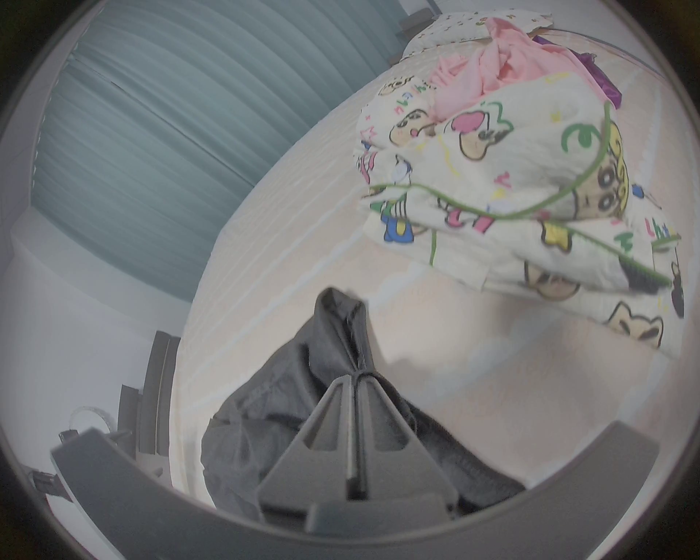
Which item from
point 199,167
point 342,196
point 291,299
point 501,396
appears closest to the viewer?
point 501,396

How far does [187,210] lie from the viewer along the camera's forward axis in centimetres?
117.8

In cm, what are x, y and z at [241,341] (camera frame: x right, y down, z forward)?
(-16.3, 9.2, 25.5)

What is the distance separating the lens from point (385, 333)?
0.426 ft

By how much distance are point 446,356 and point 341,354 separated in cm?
6.5

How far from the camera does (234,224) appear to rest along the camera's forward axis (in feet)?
2.567

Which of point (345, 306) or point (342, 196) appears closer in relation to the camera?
point (345, 306)

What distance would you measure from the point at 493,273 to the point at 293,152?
90.5 cm

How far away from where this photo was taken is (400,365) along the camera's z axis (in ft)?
0.372

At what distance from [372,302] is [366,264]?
1.51 inches

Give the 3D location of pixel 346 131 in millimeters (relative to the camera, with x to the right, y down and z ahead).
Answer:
(-6, -375, 399)

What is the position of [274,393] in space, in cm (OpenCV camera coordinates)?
(-6.5, 9.9, 14.3)

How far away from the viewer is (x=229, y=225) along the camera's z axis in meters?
0.921

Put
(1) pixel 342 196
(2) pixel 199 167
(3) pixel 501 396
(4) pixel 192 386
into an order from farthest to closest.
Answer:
(2) pixel 199 167 > (4) pixel 192 386 > (1) pixel 342 196 > (3) pixel 501 396

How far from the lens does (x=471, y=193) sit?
0.292 ft

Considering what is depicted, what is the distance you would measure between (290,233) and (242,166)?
1.279 m

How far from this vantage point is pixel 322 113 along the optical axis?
3.302 ft

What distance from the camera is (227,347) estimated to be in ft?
0.917

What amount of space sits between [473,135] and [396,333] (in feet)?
0.448

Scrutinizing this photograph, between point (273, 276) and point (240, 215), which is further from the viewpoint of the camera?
point (240, 215)

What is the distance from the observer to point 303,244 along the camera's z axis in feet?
0.835

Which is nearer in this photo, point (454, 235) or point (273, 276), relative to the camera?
point (454, 235)

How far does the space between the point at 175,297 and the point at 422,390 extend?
8.484ft
